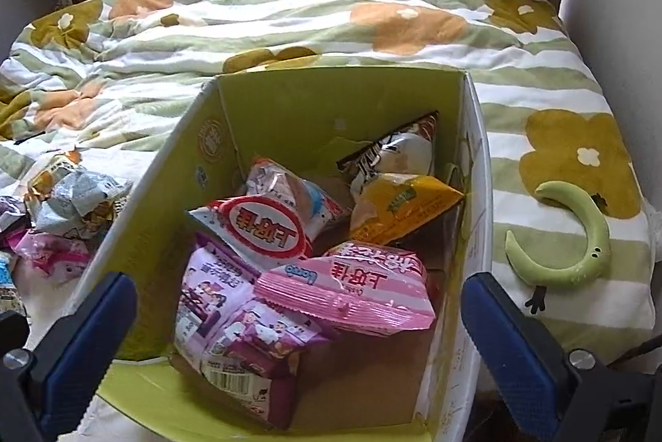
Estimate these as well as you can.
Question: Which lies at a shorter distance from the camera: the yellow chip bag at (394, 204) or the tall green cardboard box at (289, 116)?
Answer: yellow chip bag

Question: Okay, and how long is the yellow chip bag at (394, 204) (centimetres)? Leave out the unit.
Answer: 7.2

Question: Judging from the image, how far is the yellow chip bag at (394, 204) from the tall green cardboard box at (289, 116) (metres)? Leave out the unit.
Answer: 0.145

